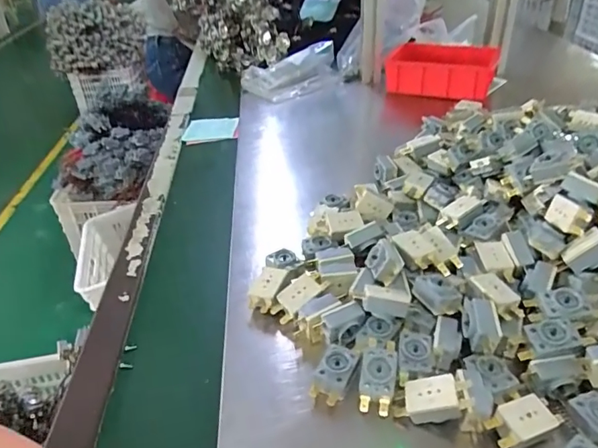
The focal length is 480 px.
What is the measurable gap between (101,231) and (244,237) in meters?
1.14

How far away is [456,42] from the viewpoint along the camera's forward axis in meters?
1.01

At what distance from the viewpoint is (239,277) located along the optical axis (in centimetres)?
51.0

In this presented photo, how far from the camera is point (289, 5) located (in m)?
1.29

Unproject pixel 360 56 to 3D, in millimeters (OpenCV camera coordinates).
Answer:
(132, -360, 1019)

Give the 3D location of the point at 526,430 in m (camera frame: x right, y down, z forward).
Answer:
(0.160, 0.145, 0.335)

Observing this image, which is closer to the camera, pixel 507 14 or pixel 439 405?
pixel 439 405

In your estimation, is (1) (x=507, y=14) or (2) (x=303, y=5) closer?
(1) (x=507, y=14)

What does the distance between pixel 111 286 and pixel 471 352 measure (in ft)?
1.26

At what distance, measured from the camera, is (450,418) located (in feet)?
1.14

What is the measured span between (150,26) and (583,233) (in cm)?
198.1

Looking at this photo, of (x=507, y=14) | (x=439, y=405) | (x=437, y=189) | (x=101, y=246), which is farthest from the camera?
(x=101, y=246)

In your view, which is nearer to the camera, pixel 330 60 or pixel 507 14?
pixel 507 14

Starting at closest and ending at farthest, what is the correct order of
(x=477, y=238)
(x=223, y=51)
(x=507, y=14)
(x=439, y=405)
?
(x=439, y=405) → (x=477, y=238) → (x=507, y=14) → (x=223, y=51)

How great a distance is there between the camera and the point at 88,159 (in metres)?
1.52

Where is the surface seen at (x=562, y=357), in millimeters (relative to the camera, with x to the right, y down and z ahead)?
(203, 103, 368)

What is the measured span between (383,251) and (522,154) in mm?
238

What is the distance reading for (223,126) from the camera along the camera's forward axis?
0.91 meters

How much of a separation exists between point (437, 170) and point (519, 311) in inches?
10.09

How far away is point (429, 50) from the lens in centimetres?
100.2

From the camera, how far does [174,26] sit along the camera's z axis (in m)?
1.78

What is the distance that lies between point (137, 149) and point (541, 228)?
1277mm

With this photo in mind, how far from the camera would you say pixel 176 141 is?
2.641ft
